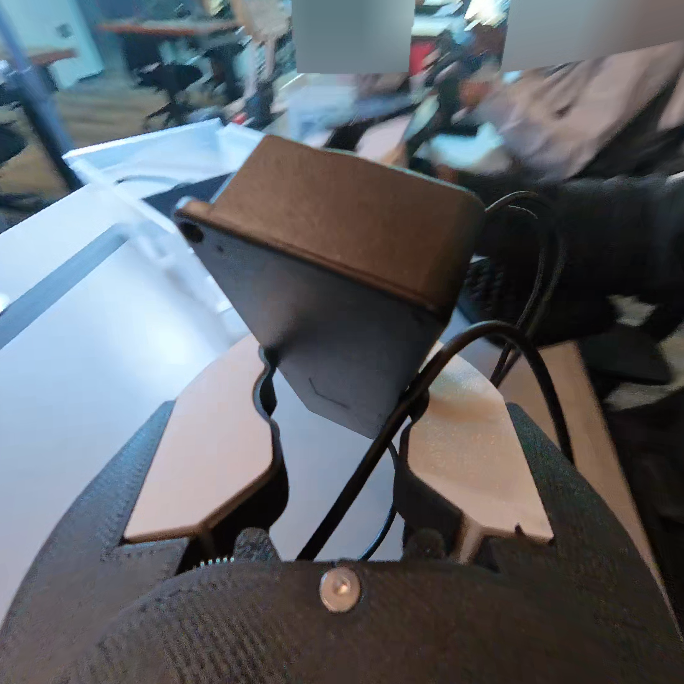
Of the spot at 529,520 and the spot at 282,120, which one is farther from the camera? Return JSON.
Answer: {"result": "spot at 282,120"}
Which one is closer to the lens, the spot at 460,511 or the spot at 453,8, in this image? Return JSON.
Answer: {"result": "spot at 460,511"}
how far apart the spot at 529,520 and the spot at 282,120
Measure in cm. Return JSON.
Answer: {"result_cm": 107.6}
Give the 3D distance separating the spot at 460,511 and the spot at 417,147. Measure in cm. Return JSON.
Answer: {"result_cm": 19.5}
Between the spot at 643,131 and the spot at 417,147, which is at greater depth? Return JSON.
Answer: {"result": "spot at 643,131"}
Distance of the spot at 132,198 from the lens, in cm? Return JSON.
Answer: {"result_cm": 33.9}
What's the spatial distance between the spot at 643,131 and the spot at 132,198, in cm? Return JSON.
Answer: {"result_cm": 101.3}
